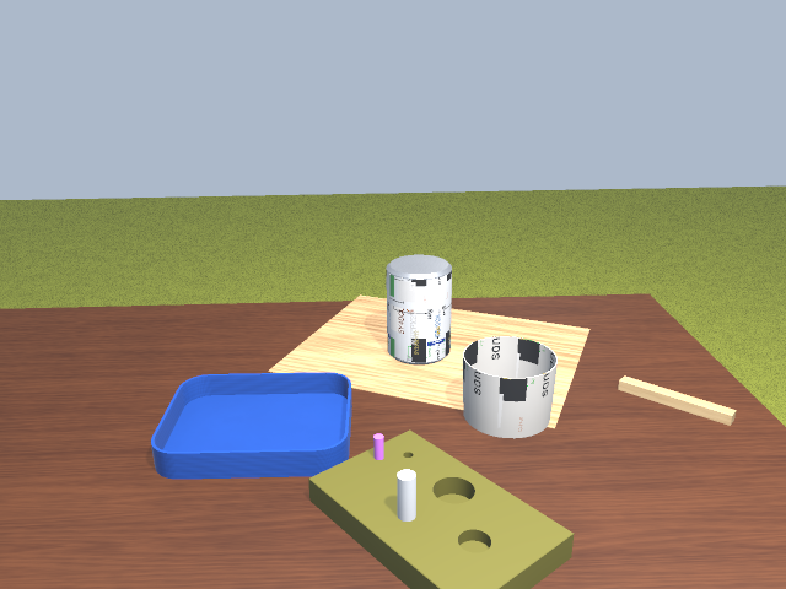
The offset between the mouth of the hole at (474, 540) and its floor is 10 millimeters.
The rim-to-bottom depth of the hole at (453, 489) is 17 millimeters.
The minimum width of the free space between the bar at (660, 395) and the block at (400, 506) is 240 millimeters.
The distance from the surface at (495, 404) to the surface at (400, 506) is 167 millimeters.
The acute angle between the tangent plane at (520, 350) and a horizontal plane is 89 degrees.
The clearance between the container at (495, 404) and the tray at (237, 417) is 110 millimeters.
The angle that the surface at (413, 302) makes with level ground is 90 degrees.
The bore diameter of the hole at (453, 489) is 33 millimeters.
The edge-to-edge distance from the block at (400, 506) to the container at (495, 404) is 69 millimeters.
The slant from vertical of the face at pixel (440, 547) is 90 degrees.
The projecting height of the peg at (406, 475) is 36 millimeters.
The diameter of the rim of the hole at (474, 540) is 24 millimeters.
